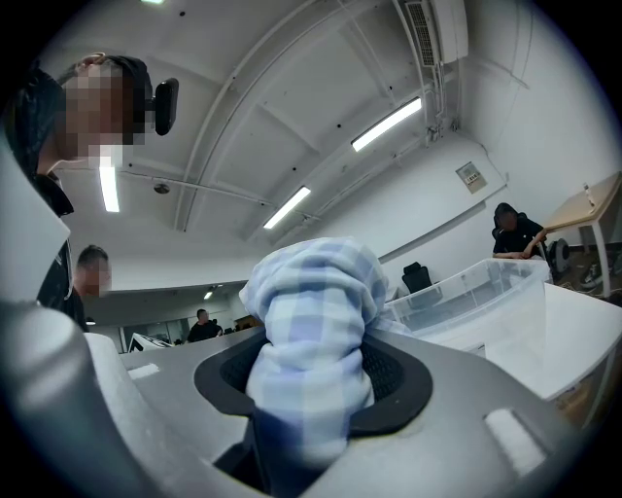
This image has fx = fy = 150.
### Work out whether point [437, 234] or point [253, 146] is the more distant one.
point [437, 234]

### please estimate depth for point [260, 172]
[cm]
234

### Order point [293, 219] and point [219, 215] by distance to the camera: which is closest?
point [219, 215]

